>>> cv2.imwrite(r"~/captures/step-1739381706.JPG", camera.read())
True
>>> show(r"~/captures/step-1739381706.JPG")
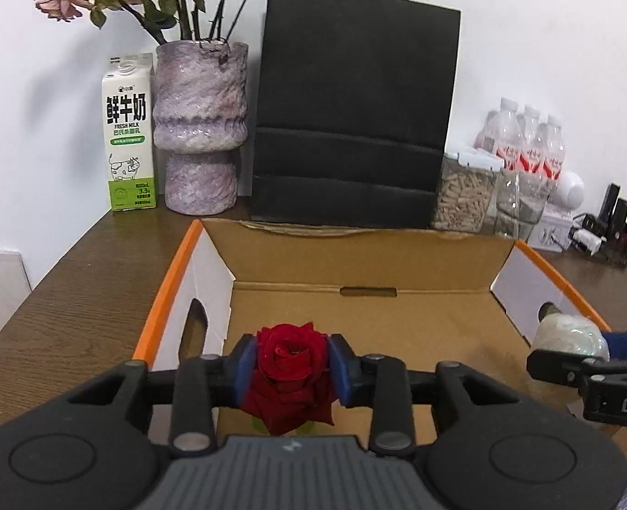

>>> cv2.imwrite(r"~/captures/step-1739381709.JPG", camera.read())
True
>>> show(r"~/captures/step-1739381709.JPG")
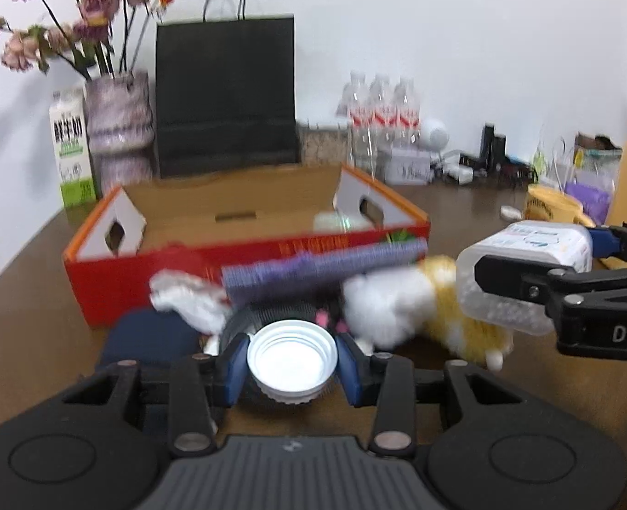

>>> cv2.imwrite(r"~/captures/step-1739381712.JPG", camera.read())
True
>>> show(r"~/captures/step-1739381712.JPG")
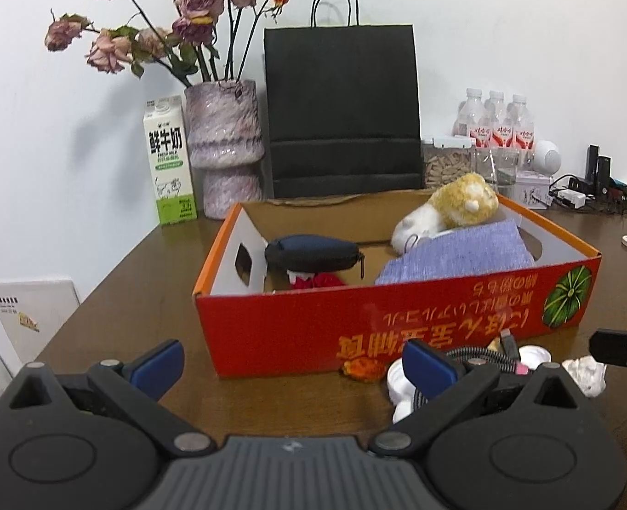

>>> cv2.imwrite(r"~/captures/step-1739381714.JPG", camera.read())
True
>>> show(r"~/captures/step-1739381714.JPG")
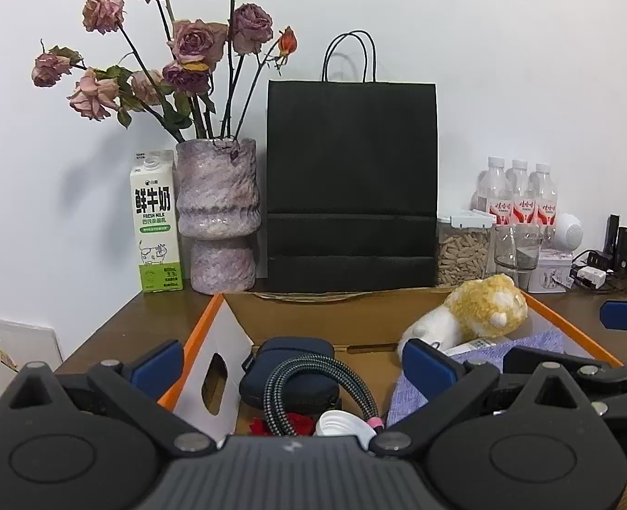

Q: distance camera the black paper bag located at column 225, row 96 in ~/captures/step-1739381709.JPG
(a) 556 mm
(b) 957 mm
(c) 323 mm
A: (a)
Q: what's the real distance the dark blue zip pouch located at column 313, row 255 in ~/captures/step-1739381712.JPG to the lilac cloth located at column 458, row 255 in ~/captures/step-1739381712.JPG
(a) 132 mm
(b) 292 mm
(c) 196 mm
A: (a)
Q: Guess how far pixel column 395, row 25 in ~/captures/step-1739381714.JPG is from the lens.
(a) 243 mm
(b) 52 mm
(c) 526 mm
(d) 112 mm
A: (c)
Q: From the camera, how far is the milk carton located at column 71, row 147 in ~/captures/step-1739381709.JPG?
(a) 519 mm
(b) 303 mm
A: (a)
